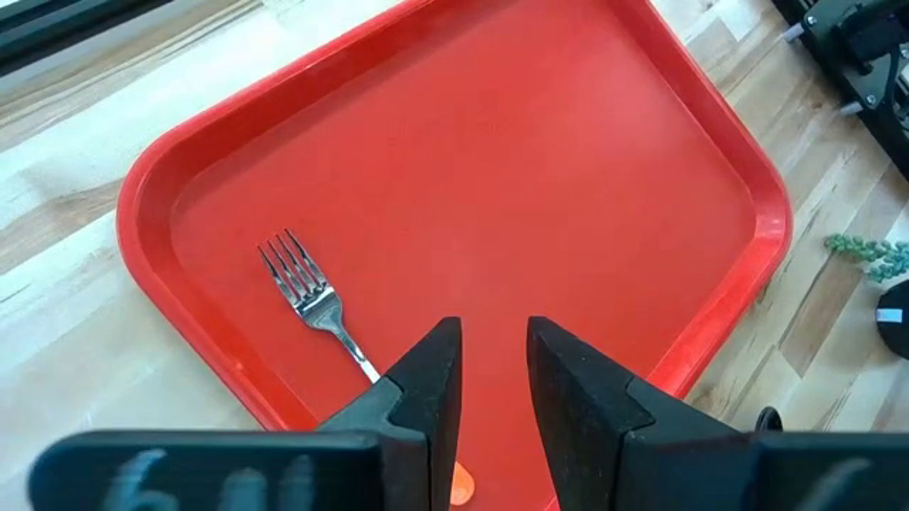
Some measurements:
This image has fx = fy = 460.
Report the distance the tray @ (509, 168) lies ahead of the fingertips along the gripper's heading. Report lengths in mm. 258
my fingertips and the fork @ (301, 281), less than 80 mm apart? no
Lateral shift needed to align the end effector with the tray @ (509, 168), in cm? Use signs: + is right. +2.8
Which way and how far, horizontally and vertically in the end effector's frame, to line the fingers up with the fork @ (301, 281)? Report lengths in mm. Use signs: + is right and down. (-107, +55)
